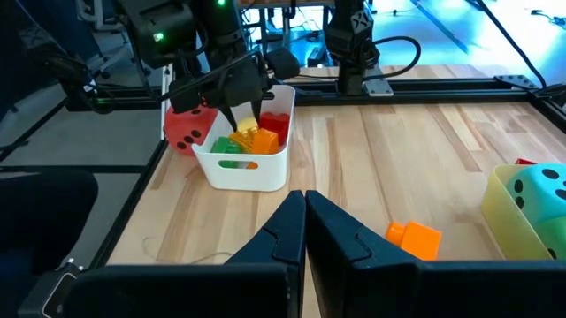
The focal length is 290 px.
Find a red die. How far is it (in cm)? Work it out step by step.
Location: (185, 128)
Opposite edges: (164, 130), (209, 130)
Span in pixels = 209 - 164 = 45 px
True span ≈ 7.8 cm
Depth = focal length × true span / span in pixels = 290 × 7.8 / 45 = 50.3 cm
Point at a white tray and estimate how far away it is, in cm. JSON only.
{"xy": [243, 168], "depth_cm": 42.0}
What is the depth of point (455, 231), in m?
0.374
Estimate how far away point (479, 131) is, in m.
0.525
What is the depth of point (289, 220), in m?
0.079
